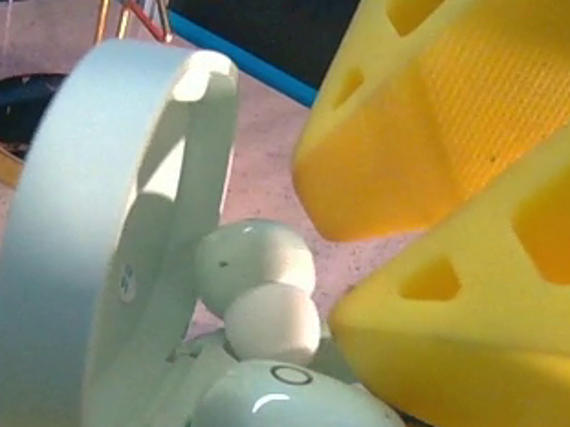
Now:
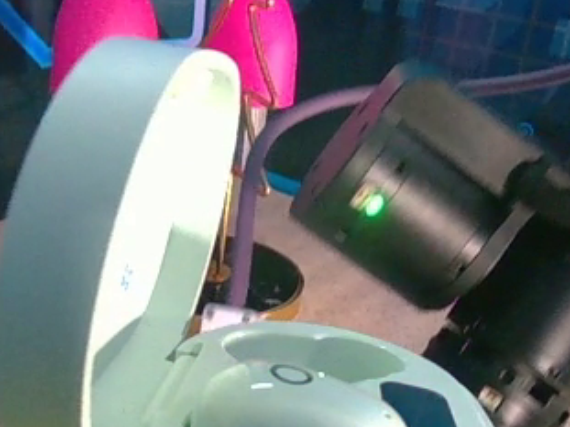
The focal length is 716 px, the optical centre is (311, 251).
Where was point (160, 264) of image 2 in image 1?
moved
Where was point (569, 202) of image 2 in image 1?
moved
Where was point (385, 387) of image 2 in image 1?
moved
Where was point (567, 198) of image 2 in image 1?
moved
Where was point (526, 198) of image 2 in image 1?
moved
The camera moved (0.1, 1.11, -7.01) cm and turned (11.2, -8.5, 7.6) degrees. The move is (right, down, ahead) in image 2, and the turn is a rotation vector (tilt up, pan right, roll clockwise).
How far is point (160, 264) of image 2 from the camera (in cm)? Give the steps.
In image 1: it moved, so can't triangulate
Depth by eye ≈ 9.7 cm
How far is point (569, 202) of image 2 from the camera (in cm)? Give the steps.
In image 1: it moved, so can't triangulate
Depth by eye ≈ 21.8 cm
